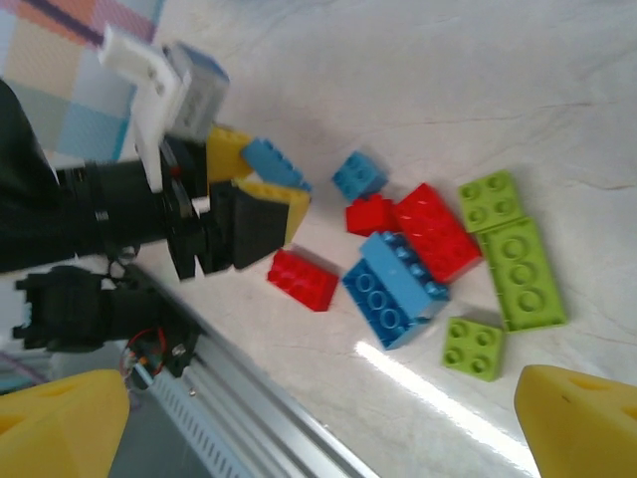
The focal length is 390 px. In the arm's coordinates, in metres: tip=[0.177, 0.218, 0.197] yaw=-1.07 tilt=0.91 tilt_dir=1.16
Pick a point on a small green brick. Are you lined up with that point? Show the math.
Small green brick: at (474, 346)
Going straight down, the gripper lands at: (505, 349)
Offset right in the picture ≈ -0.017 m
Offset up in the picture ≈ 0.001 m
Picture right, in the arm's axes = (cos(yaw), sin(yaw)) = (cos(-1.07), sin(-1.07)) = (0.480, -0.877)
Picture up, in the arm's axes = (-sin(yaw), cos(yaw)) = (0.877, 0.480)
Move = offset right × picture right + offset up × picture up = -0.017 × (0.480, -0.877) + 0.001 × (0.877, 0.480) = (-0.007, 0.015) m
New position = tip + move = (0.177, 0.218) + (-0.007, 0.015) = (0.170, 0.233) m
Length of the move = √((-0.007)² + 0.015²) = 0.017 m
Lined up (within 0.02 m)? 0.017 < 0.02, so yes
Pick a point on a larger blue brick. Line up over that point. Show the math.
Larger blue brick: at (399, 268)
Going straight down, the gripper lands at: (505, 349)
Offset right in the picture ≈ -0.056 m
Offset up in the picture ≈ 0.051 m
Picture right, in the arm's axes = (cos(yaw), sin(yaw)) = (cos(-1.07), sin(-1.07)) = (0.480, -0.877)
Picture up, in the arm's axes = (-sin(yaw), cos(yaw)) = (0.877, 0.480)
Move = offset right × picture right + offset up × picture up = -0.056 × (0.480, -0.877) + 0.051 × (0.877, 0.480) = (0.018, 0.074) m
New position = tip + move = (0.177, 0.218) + (0.018, 0.074) = (0.195, 0.292) m
Length of the move = √(0.018² + 0.074²) = 0.076 m
Lined up already (within 0.02 m)? 0.076 ≥ 0.02, so no
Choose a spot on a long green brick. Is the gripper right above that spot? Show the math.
Long green brick: at (530, 298)
Going straight down, the gripper lands at: (505, 349)
Offset right in the picture ≈ 0.014 m
Offset up in the picture ≈ 0.029 m
Picture right, in the arm's axes = (cos(yaw), sin(yaw)) = (cos(-1.07), sin(-1.07)) = (0.480, -0.877)
Picture up, in the arm's axes = (-sin(yaw), cos(yaw)) = (0.877, 0.480)
Move = offset right × picture right + offset up × picture up = 0.014 × (0.480, -0.877) + 0.029 × (0.877, 0.480) = (0.032, 0.002) m
New position = tip + move = (0.177, 0.218) + (0.032, 0.002) = (0.209, 0.220) m
Length of the move = √(0.032² + 0.002²) = 0.032 m
Lined up (within 0.02 m)? 0.032 ≥ 0.02, so no
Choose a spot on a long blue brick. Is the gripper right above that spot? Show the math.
Long blue brick: at (266, 159)
Going straight down, the gripper lands at: (505, 349)
Offset right in the picture ≈ -0.137 m
Offset up in the picture ≈ 0.135 m
Picture right, in the arm's axes = (cos(yaw), sin(yaw)) = (cos(-1.07), sin(-1.07)) = (0.480, -0.877)
Picture up, in the arm's axes = (-sin(yaw), cos(yaw)) = (0.877, 0.480)
Move = offset right × picture right + offset up × picture up = -0.137 × (0.480, -0.877) + 0.135 × (0.877, 0.480) = (0.053, 0.185) m
New position = tip + move = (0.177, 0.218) + (0.053, 0.185) = (0.230, 0.403) m
Length of the move = √(0.053² + 0.185²) = 0.192 m
Lined up (within 0.02 m)? 0.192 ≥ 0.02, so no
